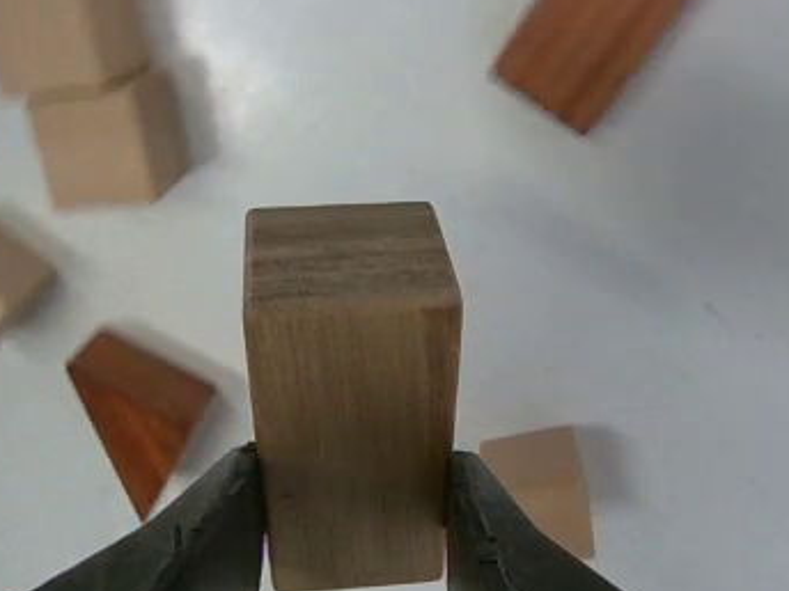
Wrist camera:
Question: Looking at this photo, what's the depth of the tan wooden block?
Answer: 13 centimetres, roughly.

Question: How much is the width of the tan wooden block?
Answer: It measures about 3 centimetres.

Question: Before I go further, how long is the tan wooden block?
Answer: Around 6 centimetres, longest side.

